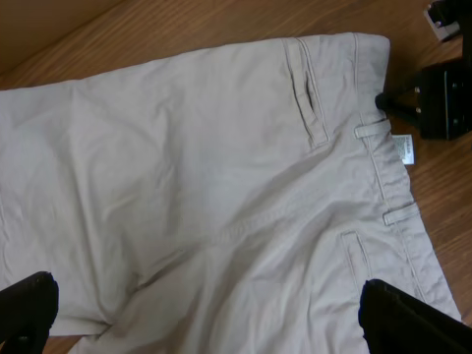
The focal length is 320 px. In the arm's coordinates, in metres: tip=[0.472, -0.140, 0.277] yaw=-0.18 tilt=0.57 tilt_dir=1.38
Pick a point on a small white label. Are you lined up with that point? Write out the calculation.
Small white label: pixel (402, 141)
Where the gripper would land: (207, 234)
Gap right in the picture ≈ 0.238 m
Gap up in the picture ≈ 0.115 m
Picture right, in the arm's axes = (cos(yaw), sin(yaw)) = (cos(-0.18), sin(-0.18)) = (0.984, -0.179)
Picture up, in the arm's axes = (-sin(yaw), cos(yaw)) = (0.179, 0.984)
Move = gap right * picture right + gap up * picture up = 0.238 * (0.984, -0.179) + 0.115 * (0.179, 0.984) = (0.255, 0.071) m
New position = tip + move = (0.472, -0.140) + (0.255, 0.071) = (0.727, -0.069) m
Length of the move = sqrt(0.255^2 + 0.071^2) = 0.265 m
Lined up (within 0.02 m)? 0.265 >= 0.02, so no
